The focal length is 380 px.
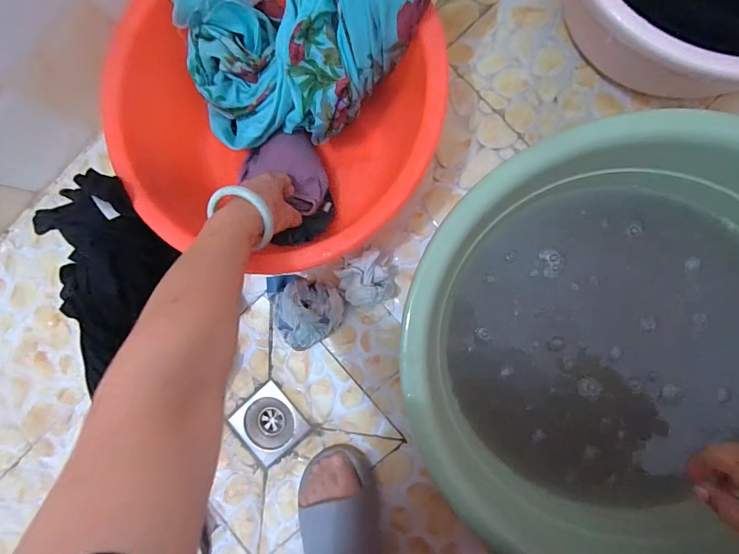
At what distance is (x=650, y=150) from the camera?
0.366 metres

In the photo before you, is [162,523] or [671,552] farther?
[671,552]

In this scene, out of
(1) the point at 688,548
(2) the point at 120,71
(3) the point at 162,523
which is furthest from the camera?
(2) the point at 120,71

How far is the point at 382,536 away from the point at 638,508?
0.311 m

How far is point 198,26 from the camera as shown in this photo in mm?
454

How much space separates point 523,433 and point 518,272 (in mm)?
187

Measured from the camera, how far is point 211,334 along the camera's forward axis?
0.274 metres

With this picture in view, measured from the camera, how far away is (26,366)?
0.609 m

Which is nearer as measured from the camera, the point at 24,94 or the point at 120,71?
the point at 120,71

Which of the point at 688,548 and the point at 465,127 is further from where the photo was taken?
the point at 465,127

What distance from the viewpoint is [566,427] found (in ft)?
1.419

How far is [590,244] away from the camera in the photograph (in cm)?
42.5

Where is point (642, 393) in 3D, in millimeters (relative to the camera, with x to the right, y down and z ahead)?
(304, 130, 419)

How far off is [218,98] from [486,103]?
1.167 ft

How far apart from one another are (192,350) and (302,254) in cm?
18.2

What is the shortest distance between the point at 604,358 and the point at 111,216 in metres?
0.579

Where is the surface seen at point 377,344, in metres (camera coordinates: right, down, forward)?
(0.012, 0.098, 0.548)

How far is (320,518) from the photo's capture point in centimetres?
50.1

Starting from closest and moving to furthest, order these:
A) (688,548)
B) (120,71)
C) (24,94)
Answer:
1. (688,548)
2. (120,71)
3. (24,94)

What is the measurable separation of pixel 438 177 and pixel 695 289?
32.1 centimetres

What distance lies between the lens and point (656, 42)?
358mm

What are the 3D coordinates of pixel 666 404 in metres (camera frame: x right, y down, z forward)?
(0.328, 0.141, 0.415)

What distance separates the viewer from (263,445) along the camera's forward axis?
569 mm
